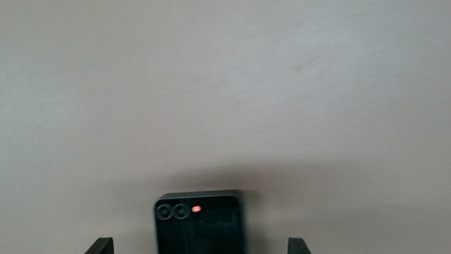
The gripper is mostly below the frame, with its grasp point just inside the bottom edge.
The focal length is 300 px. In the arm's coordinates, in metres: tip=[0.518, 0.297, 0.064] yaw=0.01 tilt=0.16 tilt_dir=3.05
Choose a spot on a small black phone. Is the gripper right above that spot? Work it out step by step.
Small black phone: pixel (202, 246)
Spot straight below the gripper: (216, 213)
Offset right in the picture ≈ -0.011 m
Offset up in the picture ≈ -0.024 m
Picture right, in the arm's axes = (cos(yaw), sin(yaw)) = (cos(0.01), sin(0.01)) = (1.000, 0.010)
Picture up, in the arm's axes = (-sin(yaw), cos(yaw)) = (-0.010, 1.000)
Move = offset right × picture right + offset up × picture up = -0.011 × (1.000, 0.010) + (-0.024) × (-0.010, 1.000) = (-0.011, -0.024) m
New position = tip + move = (0.518, 0.297) + (-0.011, -0.024) = (0.507, 0.273) m
Distance to move = √((-0.011)² + (-0.024)²) = 0.026 m
Lined up (within 0.02 m)? 0.026 ≥ 0.02, so no
